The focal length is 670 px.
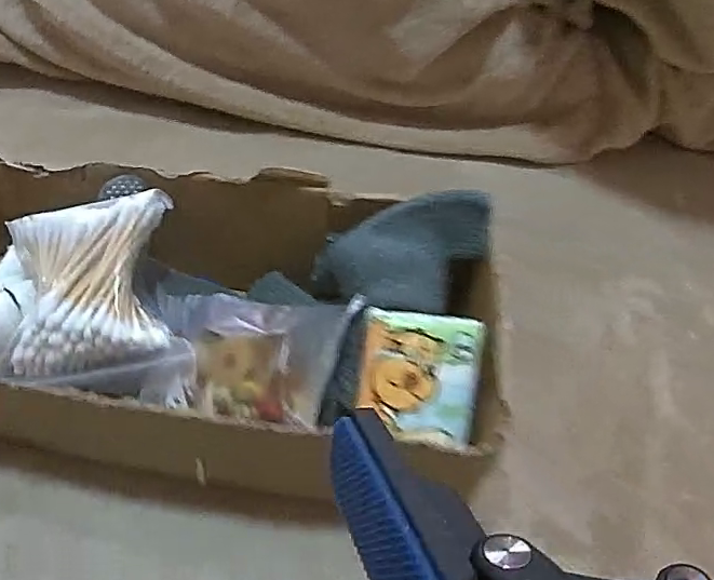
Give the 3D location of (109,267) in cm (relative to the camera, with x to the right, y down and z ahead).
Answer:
(-9.7, -0.9, 24.9)

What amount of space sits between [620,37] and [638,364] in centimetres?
25.5

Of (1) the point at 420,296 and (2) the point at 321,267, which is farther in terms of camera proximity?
(2) the point at 321,267

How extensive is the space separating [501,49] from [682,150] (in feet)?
0.668

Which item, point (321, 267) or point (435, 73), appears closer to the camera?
point (321, 267)

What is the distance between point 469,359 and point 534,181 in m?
0.239

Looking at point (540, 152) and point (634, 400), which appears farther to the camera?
point (540, 152)

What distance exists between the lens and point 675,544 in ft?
0.930

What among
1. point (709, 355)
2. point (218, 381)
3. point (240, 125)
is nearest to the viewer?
point (218, 381)

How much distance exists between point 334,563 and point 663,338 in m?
0.235

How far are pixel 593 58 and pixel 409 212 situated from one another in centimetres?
26.6

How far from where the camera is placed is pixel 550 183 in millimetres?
460

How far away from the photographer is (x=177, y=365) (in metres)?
0.242

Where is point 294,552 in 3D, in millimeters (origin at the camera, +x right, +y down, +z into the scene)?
(-21, 109, 262)

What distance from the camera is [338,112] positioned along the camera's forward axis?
0.453m

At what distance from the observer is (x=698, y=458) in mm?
317

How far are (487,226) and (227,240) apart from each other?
0.126 m

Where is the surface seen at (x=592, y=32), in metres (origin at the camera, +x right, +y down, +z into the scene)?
(0.194, -0.188, 0.469)

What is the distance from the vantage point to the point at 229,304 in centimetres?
26.8

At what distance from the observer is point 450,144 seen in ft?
1.513

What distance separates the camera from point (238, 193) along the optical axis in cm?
30.5

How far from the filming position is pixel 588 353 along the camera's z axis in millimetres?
356

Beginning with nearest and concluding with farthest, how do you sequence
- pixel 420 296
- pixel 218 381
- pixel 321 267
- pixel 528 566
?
pixel 528 566 → pixel 218 381 → pixel 420 296 → pixel 321 267
